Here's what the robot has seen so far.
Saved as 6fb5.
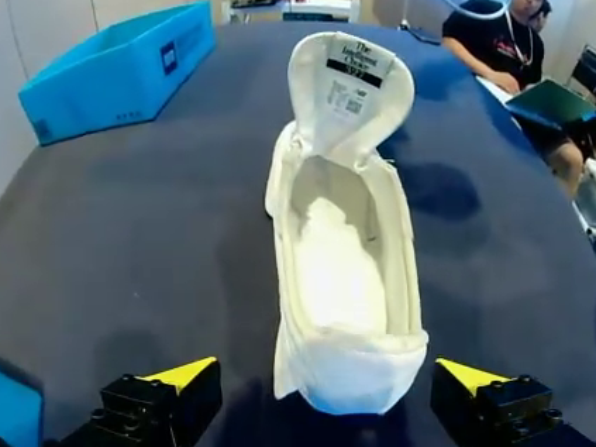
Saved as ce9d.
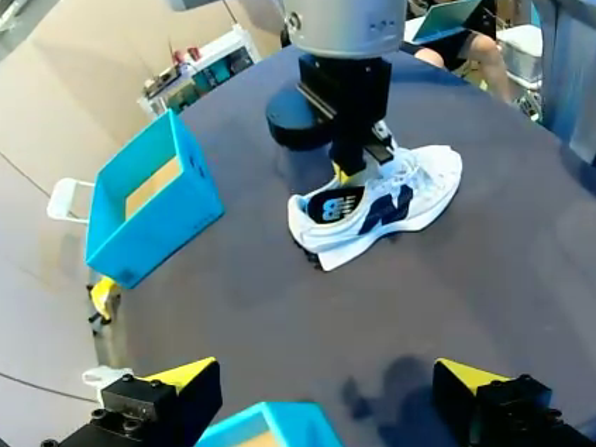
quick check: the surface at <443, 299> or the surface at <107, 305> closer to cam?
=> The surface at <443, 299>.
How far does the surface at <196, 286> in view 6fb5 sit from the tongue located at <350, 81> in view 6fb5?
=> Around 19.7 centimetres.
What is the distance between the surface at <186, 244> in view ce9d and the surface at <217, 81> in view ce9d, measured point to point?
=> Around 152.1 centimetres.
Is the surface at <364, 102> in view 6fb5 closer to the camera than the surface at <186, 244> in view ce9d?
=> Yes.
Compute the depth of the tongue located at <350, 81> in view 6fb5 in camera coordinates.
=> Around 15.9 centimetres.
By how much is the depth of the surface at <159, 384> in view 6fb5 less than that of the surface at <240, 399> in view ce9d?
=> 31.5 centimetres.
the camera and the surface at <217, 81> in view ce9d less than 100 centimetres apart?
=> No.
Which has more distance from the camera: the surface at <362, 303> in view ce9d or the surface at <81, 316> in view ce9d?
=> The surface at <81, 316> in view ce9d.
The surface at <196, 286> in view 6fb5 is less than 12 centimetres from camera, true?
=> No.
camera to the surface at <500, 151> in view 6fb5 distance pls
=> Around 37.0 centimetres.
